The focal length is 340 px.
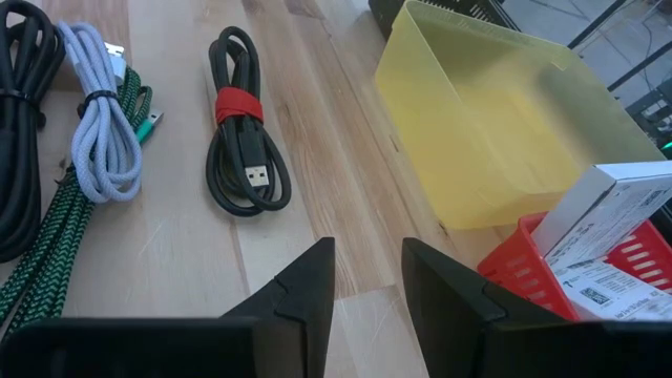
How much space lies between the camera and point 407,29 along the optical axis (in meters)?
0.263

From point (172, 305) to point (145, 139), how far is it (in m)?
0.096

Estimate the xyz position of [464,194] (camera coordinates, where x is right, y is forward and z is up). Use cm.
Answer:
(8.4, 22.5, -0.2)

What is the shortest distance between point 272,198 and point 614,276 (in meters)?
0.249

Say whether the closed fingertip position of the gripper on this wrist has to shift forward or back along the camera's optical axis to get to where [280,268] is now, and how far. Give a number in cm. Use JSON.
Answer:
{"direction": "forward", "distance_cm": 7.7}

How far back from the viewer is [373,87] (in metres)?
0.310

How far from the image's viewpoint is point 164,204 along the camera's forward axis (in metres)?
0.179

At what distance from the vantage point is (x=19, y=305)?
0.410 feet

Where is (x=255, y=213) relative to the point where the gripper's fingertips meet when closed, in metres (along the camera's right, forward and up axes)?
(-0.055, 0.078, 0.006)

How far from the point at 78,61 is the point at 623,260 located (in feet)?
1.296

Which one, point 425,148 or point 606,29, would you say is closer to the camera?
point 425,148

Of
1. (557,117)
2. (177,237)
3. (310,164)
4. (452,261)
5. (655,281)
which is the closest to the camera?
(452,261)

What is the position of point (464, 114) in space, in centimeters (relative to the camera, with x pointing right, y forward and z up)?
(8.1, 21.7, 4.9)

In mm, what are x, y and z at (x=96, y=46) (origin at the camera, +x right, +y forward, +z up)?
(-125, 176, 75)

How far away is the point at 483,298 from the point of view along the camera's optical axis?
67 mm

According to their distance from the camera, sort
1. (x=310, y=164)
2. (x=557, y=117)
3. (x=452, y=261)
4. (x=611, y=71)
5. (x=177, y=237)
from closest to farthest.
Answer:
(x=452, y=261) → (x=177, y=237) → (x=310, y=164) → (x=557, y=117) → (x=611, y=71)

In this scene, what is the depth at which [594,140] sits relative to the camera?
37.7 centimetres

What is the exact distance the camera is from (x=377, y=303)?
198 millimetres

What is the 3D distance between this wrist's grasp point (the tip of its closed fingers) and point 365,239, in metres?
0.110

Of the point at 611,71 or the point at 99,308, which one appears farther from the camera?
the point at 611,71

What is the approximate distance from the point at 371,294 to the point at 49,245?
155mm

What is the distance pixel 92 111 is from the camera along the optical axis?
15.7cm

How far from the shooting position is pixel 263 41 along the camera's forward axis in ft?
0.926

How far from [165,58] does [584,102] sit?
423 mm

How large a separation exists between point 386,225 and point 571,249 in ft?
0.394

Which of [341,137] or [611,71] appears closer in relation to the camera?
[341,137]

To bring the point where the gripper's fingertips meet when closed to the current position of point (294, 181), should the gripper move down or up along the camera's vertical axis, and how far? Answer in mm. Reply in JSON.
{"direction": "up", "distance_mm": 25}
